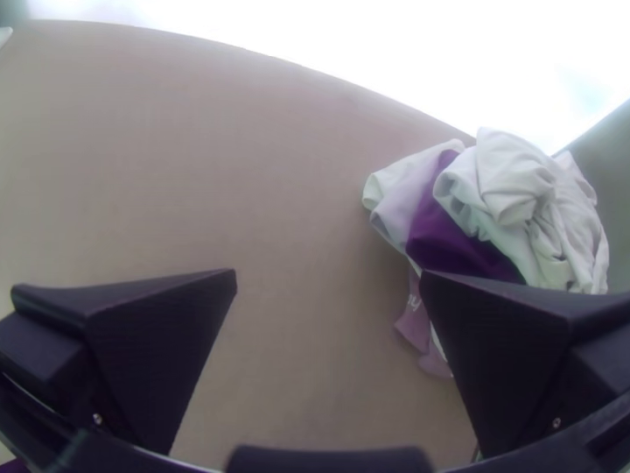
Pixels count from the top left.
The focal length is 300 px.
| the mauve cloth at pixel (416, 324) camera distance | 33.7 centimetres. |
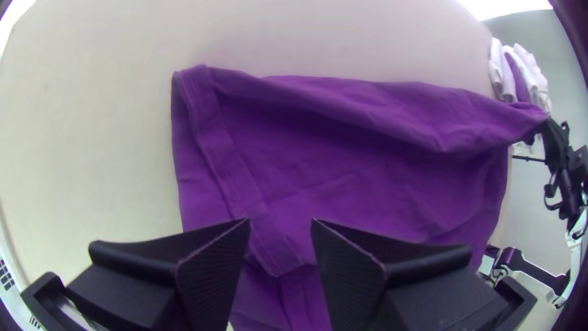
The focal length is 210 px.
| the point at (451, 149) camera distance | 16.6 centimetres. |
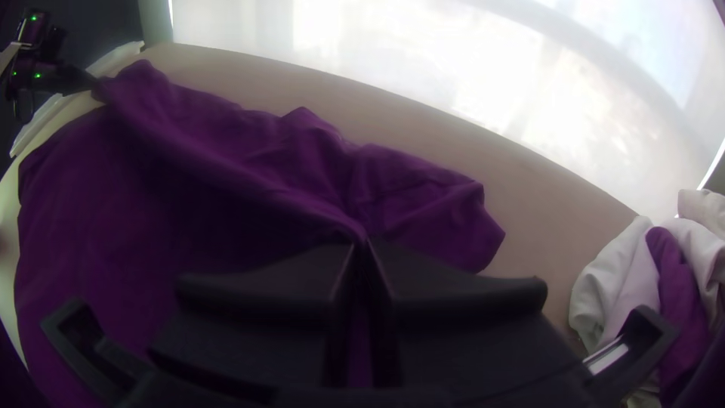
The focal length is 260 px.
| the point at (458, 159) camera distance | 24.7 centimetres. |
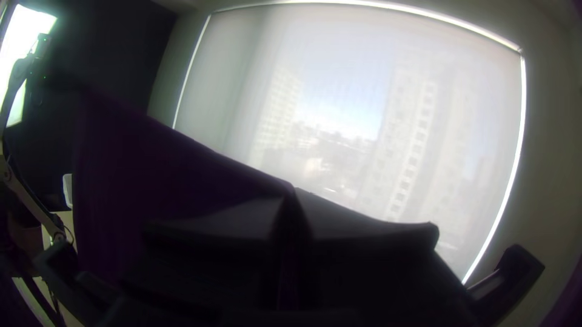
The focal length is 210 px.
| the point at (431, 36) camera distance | 64.5 centimetres. |
